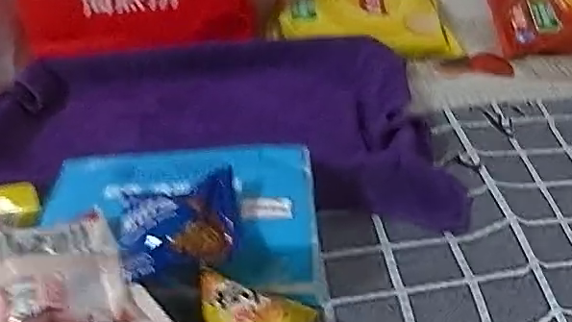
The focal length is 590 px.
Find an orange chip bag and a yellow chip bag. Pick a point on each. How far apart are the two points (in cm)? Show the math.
Orange chip bag: pixel (536, 12), depth ~ 55.1 cm
Yellow chip bag: pixel (397, 16), depth ~ 56.0 cm
Offset across the image ~ 15.3 cm
Depth offset = 56.0 - 55.1 = 0.9 cm
Straight-line distance = sqrt(offset across the image**2 + depth offset**2) = sqrt(15.3**2 + 0.9**2) = 15.3 cm
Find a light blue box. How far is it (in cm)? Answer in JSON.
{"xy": [275, 256], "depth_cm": 29.3}
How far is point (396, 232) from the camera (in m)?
0.365
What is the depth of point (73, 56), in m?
0.557
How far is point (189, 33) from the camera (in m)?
0.545
